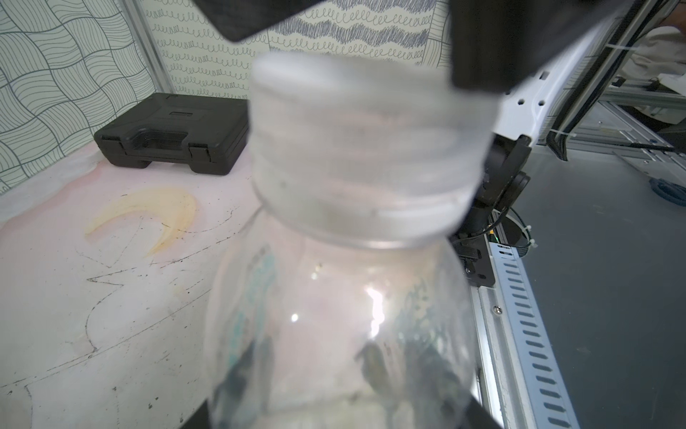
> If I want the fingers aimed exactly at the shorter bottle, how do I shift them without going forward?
Right 0.014 metres / up 0.028 metres
